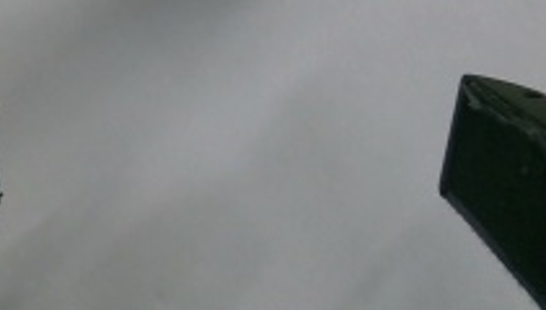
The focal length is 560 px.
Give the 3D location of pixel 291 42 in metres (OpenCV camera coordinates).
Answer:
(0.005, -0.032, 0.158)

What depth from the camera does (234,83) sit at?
14.8cm

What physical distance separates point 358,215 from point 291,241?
0.018m

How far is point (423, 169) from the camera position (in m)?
0.150

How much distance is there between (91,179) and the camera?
129 millimetres

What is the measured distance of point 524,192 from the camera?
3.55 inches

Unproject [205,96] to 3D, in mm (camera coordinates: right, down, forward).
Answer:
(-18, -15, 145)

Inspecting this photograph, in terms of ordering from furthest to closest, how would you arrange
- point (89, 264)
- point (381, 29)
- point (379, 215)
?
point (381, 29) > point (379, 215) > point (89, 264)

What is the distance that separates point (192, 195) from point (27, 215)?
3.8 cm

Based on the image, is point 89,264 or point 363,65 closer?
point 89,264

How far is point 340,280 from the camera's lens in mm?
133

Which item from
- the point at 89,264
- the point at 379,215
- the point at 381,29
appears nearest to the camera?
the point at 89,264

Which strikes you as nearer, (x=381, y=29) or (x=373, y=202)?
(x=373, y=202)

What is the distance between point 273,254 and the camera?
0.132 metres

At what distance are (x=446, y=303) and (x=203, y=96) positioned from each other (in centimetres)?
7.5

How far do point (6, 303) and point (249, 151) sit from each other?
6.6 cm

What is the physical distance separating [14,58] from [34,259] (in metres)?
0.054

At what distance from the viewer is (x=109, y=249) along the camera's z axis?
12.3 cm

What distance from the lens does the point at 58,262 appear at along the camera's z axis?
4.71 inches

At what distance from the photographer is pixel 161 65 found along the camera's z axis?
14.6cm

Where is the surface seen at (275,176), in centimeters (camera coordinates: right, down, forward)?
(0.0, 0.5, 14.0)

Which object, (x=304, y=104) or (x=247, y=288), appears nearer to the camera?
(x=247, y=288)
